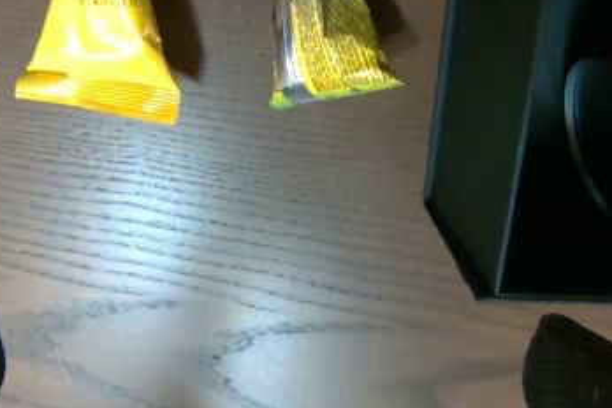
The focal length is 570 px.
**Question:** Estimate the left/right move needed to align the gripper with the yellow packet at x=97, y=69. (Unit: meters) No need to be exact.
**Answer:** left by 0.06 meters

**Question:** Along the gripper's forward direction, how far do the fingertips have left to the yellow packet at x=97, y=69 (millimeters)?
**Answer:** 137 millimeters

